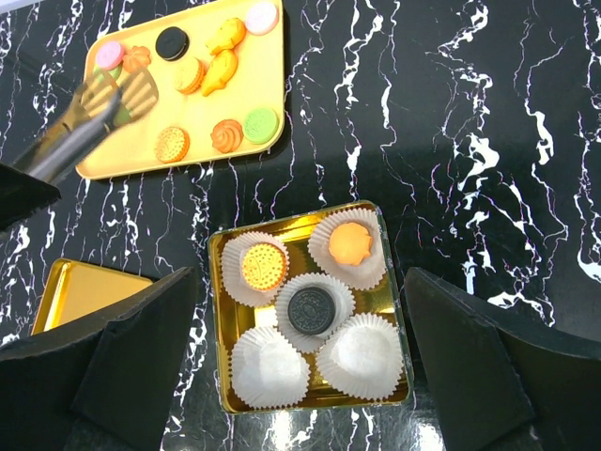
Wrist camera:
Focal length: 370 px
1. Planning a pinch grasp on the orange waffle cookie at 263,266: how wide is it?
Best guess: 4.9cm.
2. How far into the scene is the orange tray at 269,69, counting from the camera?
I'd estimate 44.2cm.
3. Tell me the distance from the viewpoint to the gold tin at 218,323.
35.6cm from the camera.
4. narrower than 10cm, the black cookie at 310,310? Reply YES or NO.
YES
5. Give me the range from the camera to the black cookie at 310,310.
It's 35.6cm away.
